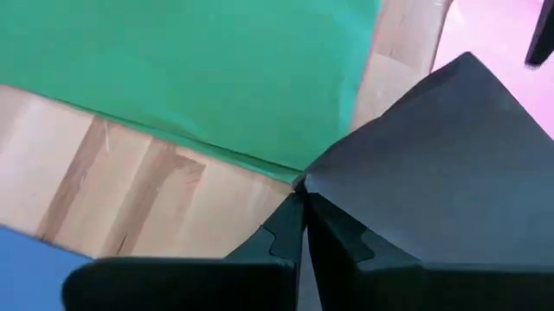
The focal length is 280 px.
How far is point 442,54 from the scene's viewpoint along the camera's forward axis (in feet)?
0.771

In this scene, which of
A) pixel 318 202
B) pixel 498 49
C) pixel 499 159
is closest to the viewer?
pixel 318 202

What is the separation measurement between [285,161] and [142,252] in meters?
0.118

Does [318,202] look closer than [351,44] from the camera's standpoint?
Yes

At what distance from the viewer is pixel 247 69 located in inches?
8.42

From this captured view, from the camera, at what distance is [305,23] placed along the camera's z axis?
0.224 meters

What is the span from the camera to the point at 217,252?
0.197 meters

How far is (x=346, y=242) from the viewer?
66mm

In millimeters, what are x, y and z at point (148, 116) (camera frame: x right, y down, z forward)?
(-95, -31, 202)

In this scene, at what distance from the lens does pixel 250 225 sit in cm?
20.2

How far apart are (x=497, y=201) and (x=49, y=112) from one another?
1.106 ft

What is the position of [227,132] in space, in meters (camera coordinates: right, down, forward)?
(-0.039, -0.019, 0.206)

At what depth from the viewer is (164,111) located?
8.00 inches

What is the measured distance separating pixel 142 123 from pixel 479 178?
255mm

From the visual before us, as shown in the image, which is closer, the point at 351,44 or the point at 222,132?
the point at 222,132

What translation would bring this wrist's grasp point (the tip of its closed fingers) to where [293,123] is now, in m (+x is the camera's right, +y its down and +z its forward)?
(0.000, -0.045, 0.104)

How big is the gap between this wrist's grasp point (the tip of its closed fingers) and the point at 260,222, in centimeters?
10.0

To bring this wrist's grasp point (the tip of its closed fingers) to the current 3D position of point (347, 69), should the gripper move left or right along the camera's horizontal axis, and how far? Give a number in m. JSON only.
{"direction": "right", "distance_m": 0.044}

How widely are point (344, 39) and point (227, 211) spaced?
6.46 inches

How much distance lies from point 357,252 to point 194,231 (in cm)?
15.9

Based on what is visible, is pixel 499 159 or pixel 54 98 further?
pixel 499 159

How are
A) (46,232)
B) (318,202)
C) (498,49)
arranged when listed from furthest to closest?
(498,49) → (46,232) → (318,202)

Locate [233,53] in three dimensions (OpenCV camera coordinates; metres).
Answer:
(-0.035, -0.080, 0.214)

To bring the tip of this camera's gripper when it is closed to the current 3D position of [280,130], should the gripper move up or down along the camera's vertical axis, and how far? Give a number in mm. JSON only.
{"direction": "up", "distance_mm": 40}

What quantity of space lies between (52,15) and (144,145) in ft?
0.384

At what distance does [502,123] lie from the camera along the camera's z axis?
8.69 inches

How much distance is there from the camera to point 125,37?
0.206 m
